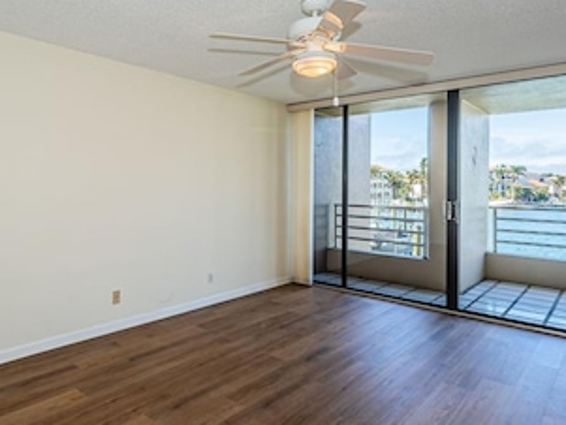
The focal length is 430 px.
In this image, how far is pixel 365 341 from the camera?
4.06 metres

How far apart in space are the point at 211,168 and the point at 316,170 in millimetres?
1764

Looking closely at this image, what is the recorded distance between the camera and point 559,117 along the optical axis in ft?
16.4

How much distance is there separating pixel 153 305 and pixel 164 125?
1857 mm

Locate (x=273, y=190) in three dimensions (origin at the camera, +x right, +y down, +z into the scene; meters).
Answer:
(-0.22, -0.32, 5.84)

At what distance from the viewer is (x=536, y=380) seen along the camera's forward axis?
352 centimetres

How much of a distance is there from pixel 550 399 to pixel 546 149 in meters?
2.80

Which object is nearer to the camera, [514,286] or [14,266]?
[14,266]

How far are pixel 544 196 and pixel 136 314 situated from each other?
14.8ft

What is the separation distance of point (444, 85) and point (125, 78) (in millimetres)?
3304

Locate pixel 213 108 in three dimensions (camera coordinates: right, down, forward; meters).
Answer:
(-0.87, -1.23, 4.82)

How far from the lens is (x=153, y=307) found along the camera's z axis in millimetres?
4252

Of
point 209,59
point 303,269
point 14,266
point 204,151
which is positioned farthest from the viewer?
point 303,269

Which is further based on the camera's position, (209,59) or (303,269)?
(303,269)

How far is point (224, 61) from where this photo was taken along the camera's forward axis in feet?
12.6

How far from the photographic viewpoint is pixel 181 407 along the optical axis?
269 cm

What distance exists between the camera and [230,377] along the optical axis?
3.15 metres

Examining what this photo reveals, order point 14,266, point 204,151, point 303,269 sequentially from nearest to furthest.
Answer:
point 14,266 → point 204,151 → point 303,269

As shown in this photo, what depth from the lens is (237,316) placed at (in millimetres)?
4523

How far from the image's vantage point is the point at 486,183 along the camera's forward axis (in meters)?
5.99

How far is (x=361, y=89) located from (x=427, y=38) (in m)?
1.68

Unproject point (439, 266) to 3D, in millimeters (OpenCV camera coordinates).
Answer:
(1831, 628, 5891)
